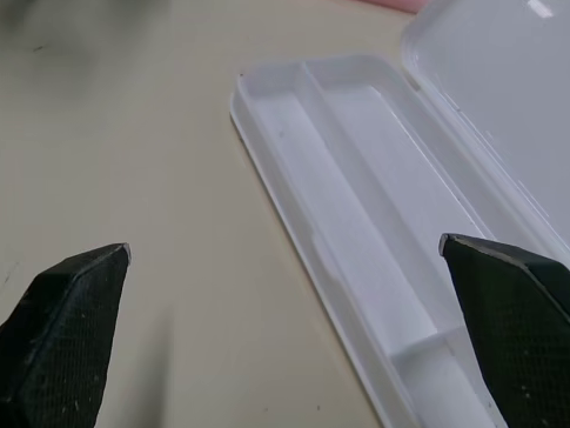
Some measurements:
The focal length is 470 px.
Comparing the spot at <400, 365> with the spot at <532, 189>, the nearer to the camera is the spot at <400, 365>.
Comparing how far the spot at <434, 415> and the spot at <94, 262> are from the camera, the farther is the spot at <434, 415>.
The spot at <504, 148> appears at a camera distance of 9 inches.
